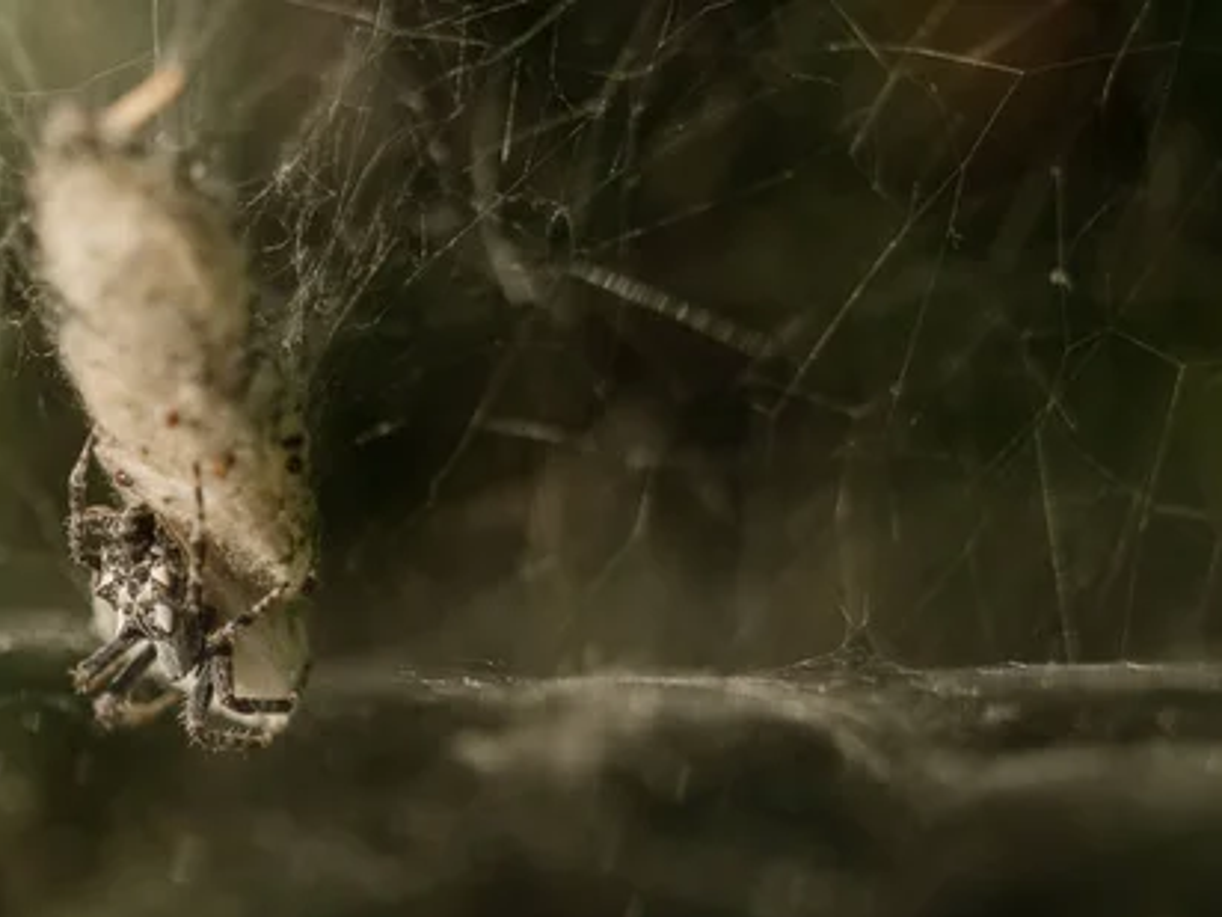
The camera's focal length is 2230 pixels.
How far away does the spider sit from the point where this was shot?
A) 13.0 centimeters
B) 7.7 centimeters
C) 21.8 centimeters
=> A)
How far away does the spot at pixel (538, 912) sit from the point where this was shot?
A) 24.9 centimeters
B) 10.2 centimeters
C) 15.9 centimeters
D) 6.5 centimeters
=> C)
How far away does the spot at pixel (648, 790) sit from the point where this was shot?
A) 29.0 centimeters
B) 15.9 centimeters
=> B)
